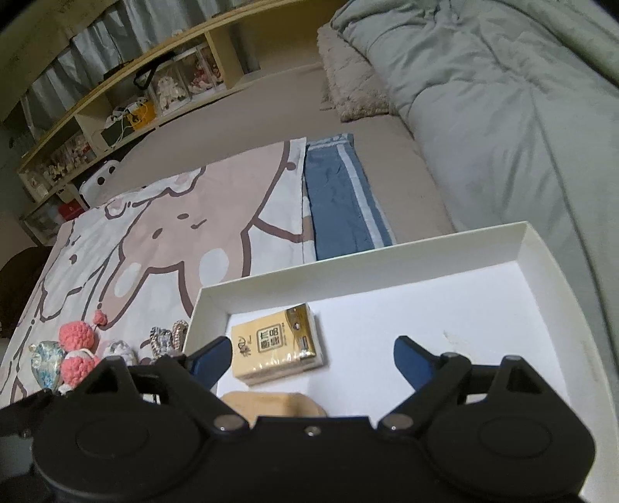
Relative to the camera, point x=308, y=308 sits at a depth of 24.8 cm.
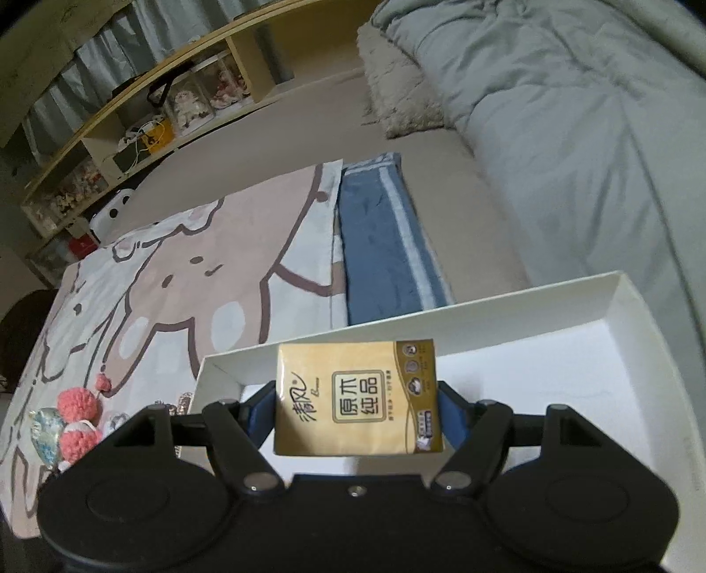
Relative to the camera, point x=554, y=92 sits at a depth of 25.6 cm.
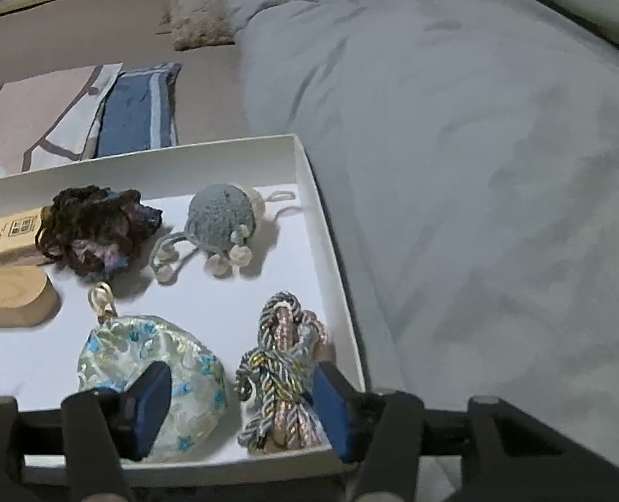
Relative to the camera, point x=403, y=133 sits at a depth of 29.5 cm.
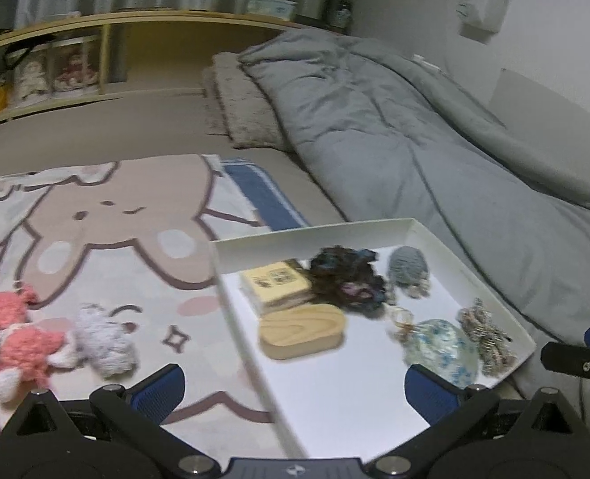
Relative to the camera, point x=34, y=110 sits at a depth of 78.7 cm.
